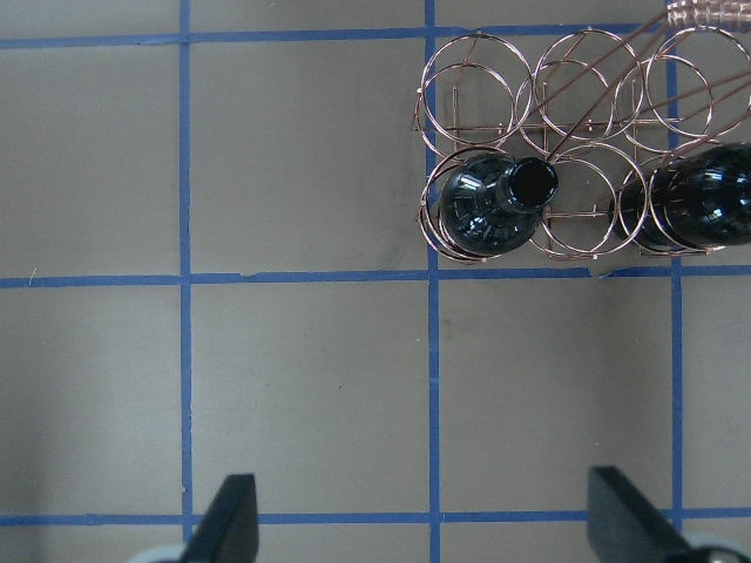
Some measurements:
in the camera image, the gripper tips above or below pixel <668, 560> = above
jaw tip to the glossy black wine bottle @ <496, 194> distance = 18 centimetres
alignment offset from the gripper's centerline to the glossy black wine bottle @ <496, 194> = 5 centimetres right, 9 centimetres up
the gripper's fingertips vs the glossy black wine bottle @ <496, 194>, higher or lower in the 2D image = lower
